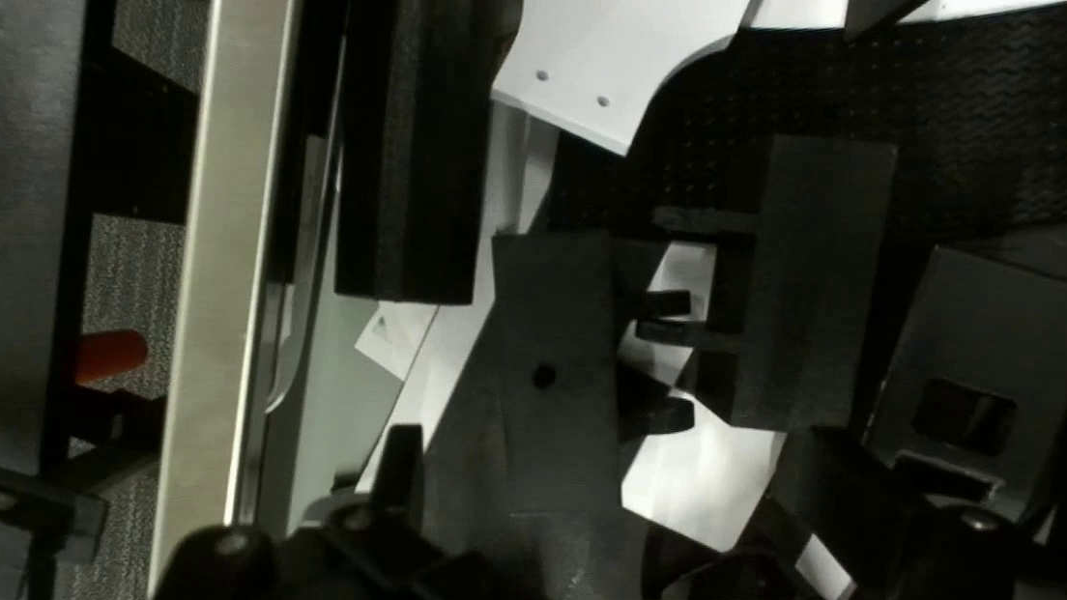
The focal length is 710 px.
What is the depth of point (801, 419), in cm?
18.0
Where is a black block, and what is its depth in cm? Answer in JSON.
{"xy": [999, 331], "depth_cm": 17.4}
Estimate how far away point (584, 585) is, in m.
0.232
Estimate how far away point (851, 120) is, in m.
0.212
